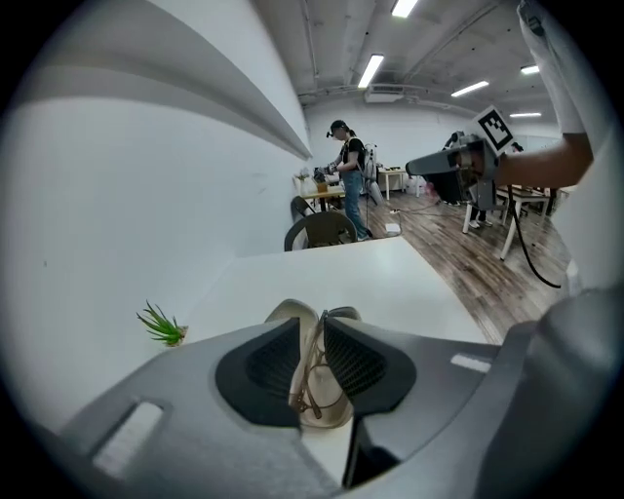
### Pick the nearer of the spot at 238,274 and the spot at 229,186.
the spot at 238,274

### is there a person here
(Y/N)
Y

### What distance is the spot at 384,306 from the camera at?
24 cm

